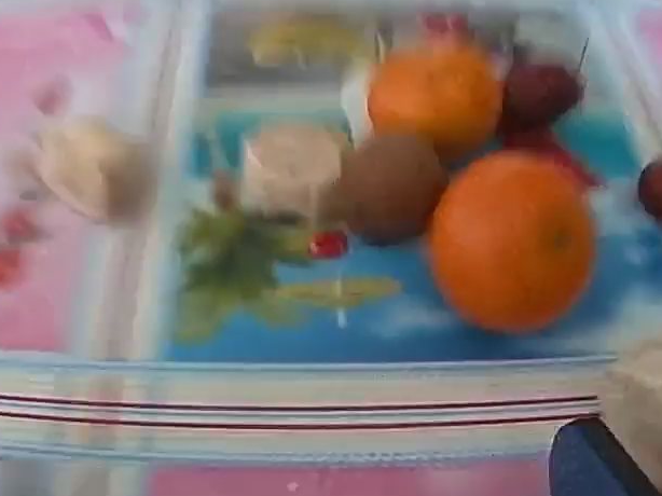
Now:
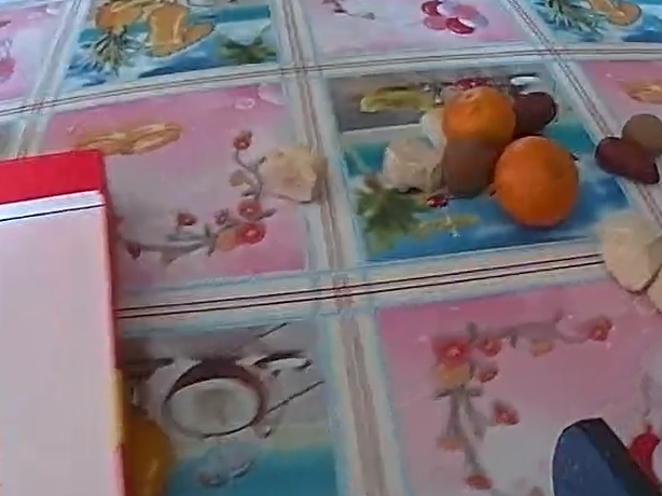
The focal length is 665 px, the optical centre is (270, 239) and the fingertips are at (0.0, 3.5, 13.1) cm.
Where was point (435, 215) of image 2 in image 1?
[314, 275]
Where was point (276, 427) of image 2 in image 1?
out of view
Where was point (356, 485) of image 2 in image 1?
out of view
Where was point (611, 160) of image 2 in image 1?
out of view
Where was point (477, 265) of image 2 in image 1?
[360, 396]
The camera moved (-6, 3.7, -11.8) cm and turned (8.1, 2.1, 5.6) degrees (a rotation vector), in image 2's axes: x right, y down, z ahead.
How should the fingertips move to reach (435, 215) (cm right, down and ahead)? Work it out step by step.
Same point in image 1: (314, 275)
Lens distortion: small
Corrected for the turn = (314, 275) rotated by (-8.1, -2.1, -5.6) degrees = (298, 367)
Shift in y = 367 − 215 = 152 px
Pixels from centre = 367 − 239 = 128 px
Depth = (focal length × move down − pixels from centre × move ahead) ÷ shift = (665 × 3.7 − 128 × (-11.8)) ÷ 152 = (2460.5 − (-1510.4)) ÷ 152 = 3970.9 ÷ 152 = 26.1 cm
Right of the camera = (x − centre x) × depth ÷ focal length = (435 − 270) × 26.1 ÷ 665 = 6.5 cm
Down from the camera = (y − centre y) × depth ÷ focal length = (215 − 239) × 26.1 ÷ 665 = -0.9 cm
From the fingertips = (right, down, depth) − fingertips = (6.5, -0.9, 26.1) − (0.0, 3.5, 13.1) = (6.5, -4.4, 13.0) cm
Between the fingers? no
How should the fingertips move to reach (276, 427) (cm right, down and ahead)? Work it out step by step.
Same point in image 1: out of view, so can't triangulate
Estimated depth ≈ 19.8 cm
Right of the camera ≈ 0.2 cm
Down from the camera ≈ 5.8 cm
From the fingertips = (right, down, depth) − fingertips = (0.2, 5.8, 19.8) − (0.0, 3.5, 13.1) = (0.2, 2.3, 6.7) cm
Between the fingers? no
